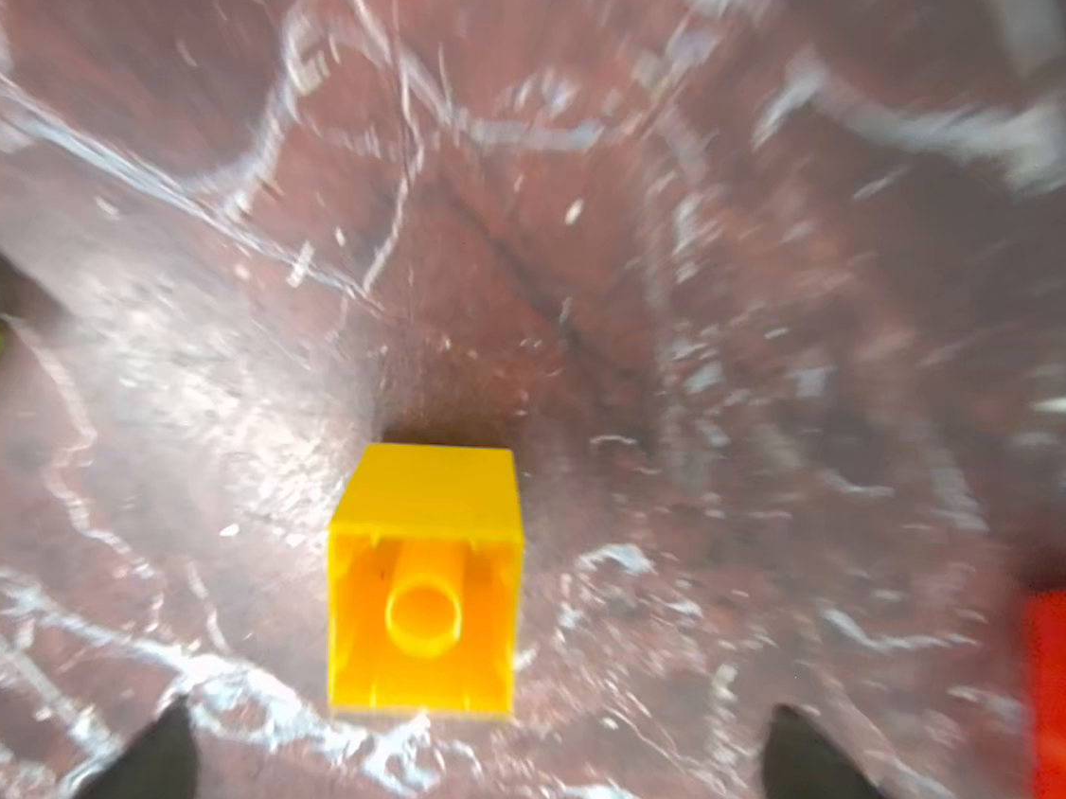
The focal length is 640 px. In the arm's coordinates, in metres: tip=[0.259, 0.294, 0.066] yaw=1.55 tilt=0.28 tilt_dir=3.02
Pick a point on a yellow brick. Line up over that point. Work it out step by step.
Yellow brick: at (420, 583)
Where the gripper would land: (477, 669)
Gap right in the image: about -0.009 m
Gap up in the image: about 0.015 m
Image right, in the arm's axes = (cos(yaw), sin(yaw)) = (cos(1.55), sin(1.55)) = (0.021, 1.000)
Image up, in the arm's axes = (-sin(yaw), cos(yaw)) = (-1.000, 0.021)
Move = gap right * image right + gap up * image up = -0.009 * (0.021, 1.000) + 0.015 * (-1.000, 0.021) = (-0.015, -0.009) m
New position = tip + move = (0.259, 0.294) + (-0.015, -0.009) = (0.244, 0.285) m
Length of the move = sqrt((-0.015)^2 + (-0.009)^2) = 0.017 m
Lined up to begin with (within 0.02 m)? 0.017 < 0.02, so yes
